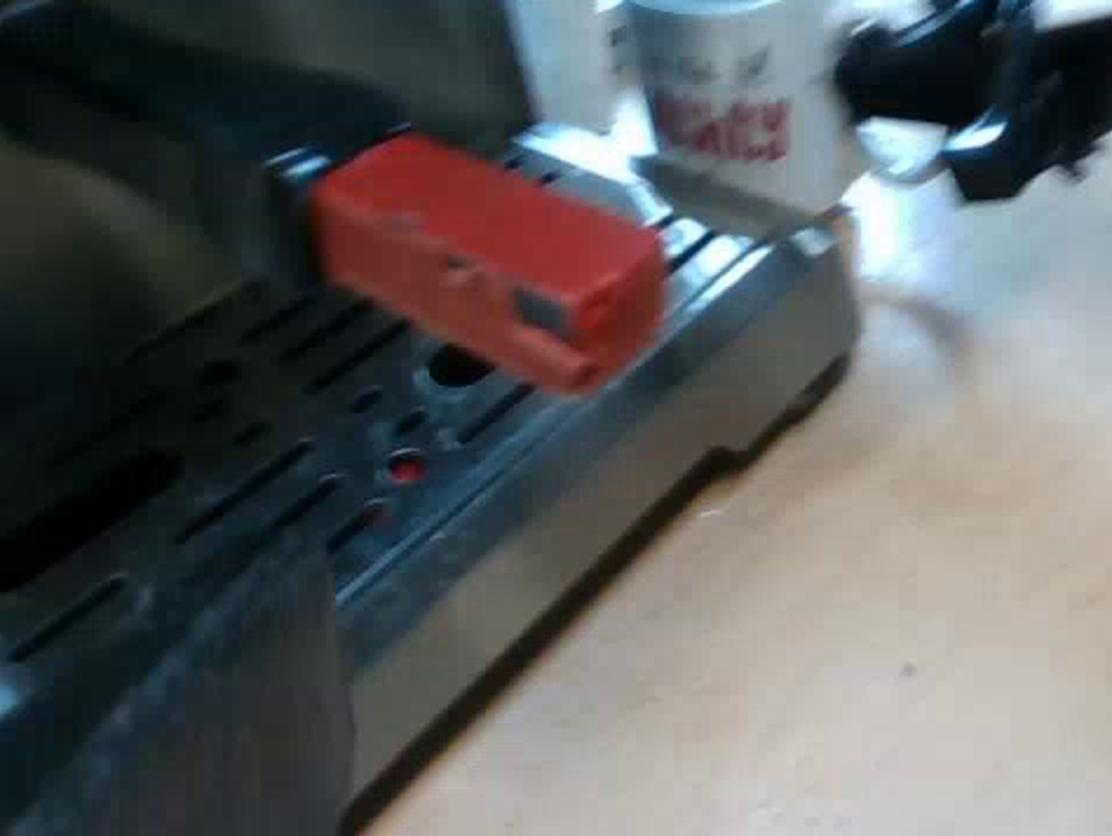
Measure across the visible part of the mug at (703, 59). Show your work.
Actual size: about 7.3 cm
Edge pixels: (629, 62), (836, 55)
Size in pixels = sqrt((836 - 629)^2 + (62 - 55)^2) = 207 px
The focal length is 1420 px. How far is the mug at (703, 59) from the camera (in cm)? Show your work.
Distance = focal length * actual size / size in pixels = 1420 * 7.3 / 207 = 50.1 cm
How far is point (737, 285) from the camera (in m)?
0.407
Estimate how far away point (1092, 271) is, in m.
0.509
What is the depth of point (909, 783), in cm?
33.8
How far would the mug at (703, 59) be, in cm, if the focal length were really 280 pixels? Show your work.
Distance = focal length * actual size / size in pixels = 280 * 7.3 / 207 = 9.9 cm
